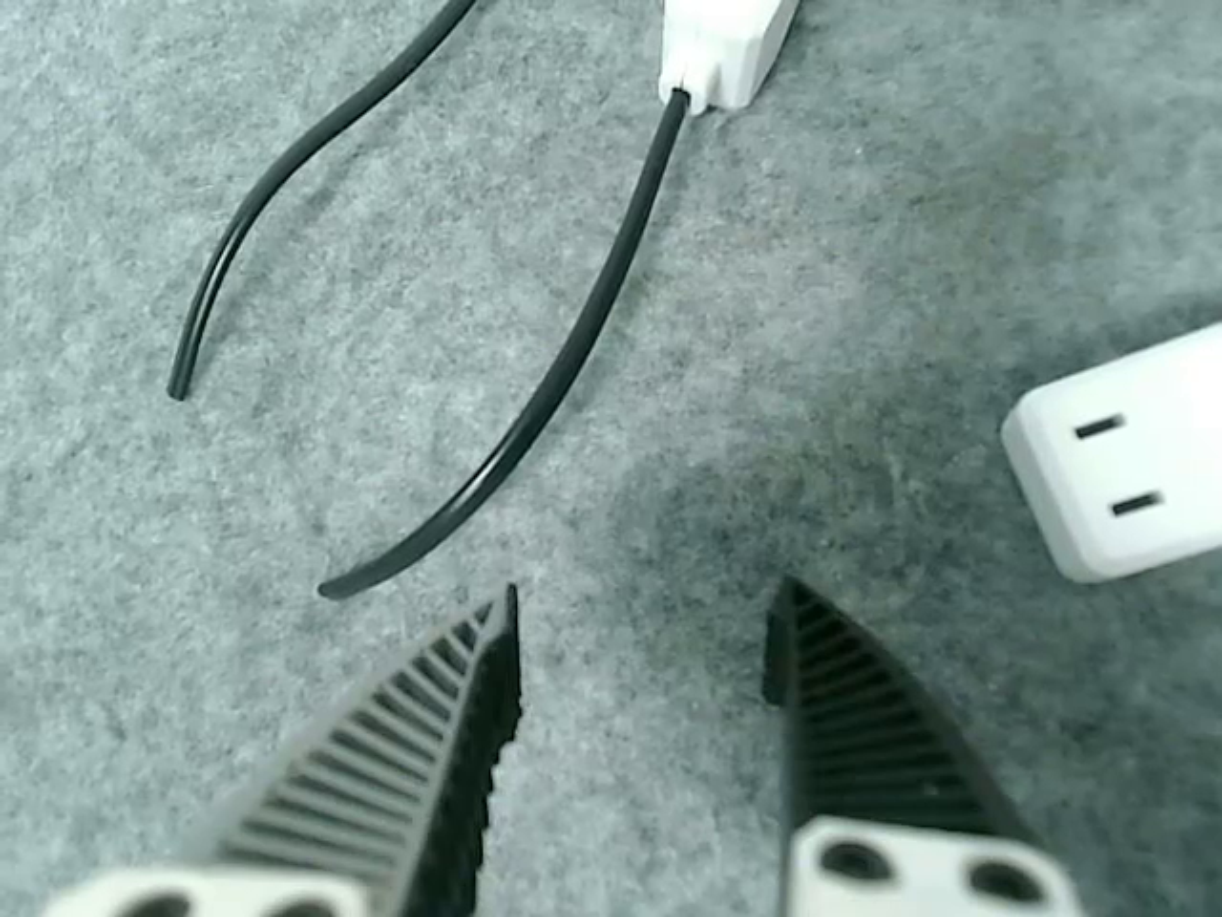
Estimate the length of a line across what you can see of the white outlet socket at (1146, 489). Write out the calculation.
Real span ≈ 3.0 cm
Endpoints: (1105, 364), (1171, 562)
Apparent span = √((1171 − 1105)² + (562 − 364)²) = 209 px
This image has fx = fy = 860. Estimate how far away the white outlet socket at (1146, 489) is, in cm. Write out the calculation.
Distance = focal length × real span ÷ apparent span = 860 × 3.0 ÷ 209 = 12.3 cm
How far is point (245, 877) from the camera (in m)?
0.076
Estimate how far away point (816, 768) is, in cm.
8.2
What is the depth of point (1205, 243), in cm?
14.5
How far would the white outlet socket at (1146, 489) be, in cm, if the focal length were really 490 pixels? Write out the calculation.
Distance = focal length × real span ÷ apparent span = 490 × 3.0 ÷ 209 = 7.0 cm
